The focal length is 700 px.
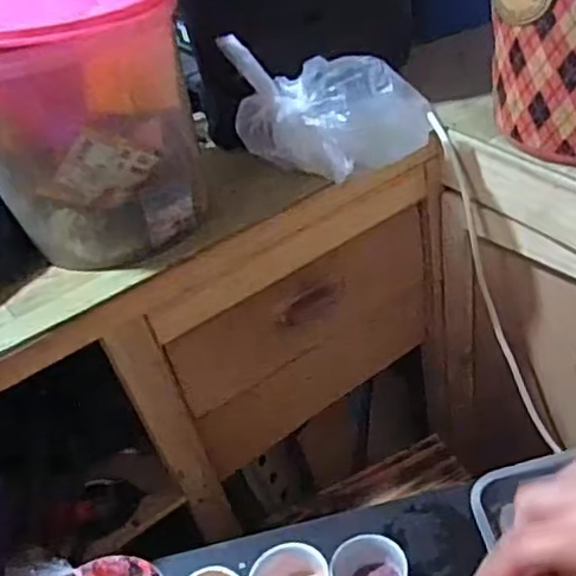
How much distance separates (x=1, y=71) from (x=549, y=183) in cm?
57.2

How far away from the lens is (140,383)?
839 millimetres

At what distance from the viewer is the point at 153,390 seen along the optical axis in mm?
853

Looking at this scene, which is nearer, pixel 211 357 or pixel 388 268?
pixel 211 357

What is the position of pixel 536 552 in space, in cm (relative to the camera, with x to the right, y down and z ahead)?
(8.5, 9.1, 22.2)

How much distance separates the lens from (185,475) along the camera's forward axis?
0.915 m

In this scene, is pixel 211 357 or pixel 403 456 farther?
pixel 403 456

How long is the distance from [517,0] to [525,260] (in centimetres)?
32.4

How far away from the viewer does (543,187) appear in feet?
2.679

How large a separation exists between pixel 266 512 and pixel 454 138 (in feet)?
2.100

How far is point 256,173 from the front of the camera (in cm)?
101.0

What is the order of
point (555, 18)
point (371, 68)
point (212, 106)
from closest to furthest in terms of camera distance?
point (555, 18), point (371, 68), point (212, 106)

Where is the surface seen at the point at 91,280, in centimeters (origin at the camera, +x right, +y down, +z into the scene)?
(-21.1, -0.3, 80.6)

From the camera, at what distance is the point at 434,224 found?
1014 mm

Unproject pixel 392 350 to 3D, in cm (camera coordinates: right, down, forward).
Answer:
(17.4, 10.5, 112.9)

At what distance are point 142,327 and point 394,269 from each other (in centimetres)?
40.2

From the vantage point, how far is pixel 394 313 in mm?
1091

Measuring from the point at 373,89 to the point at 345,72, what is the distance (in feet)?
0.118

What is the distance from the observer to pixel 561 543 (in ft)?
0.719

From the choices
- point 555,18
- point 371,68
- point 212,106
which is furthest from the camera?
point 212,106

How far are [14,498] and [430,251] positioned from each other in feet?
2.163

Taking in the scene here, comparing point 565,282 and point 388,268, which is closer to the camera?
point 565,282

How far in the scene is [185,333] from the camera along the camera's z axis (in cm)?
86.0
